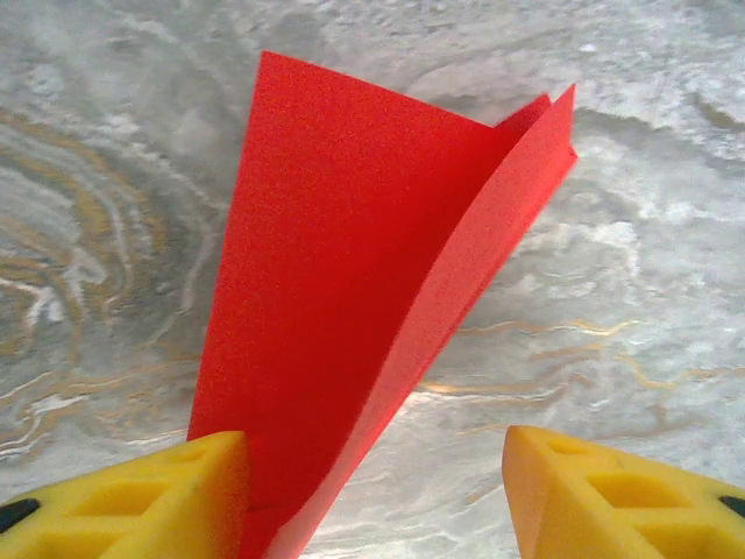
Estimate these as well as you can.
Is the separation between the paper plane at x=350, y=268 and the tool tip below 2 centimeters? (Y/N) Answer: N
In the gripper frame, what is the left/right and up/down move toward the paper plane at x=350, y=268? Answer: 0.6 centimeters left, 2.9 centimeters up
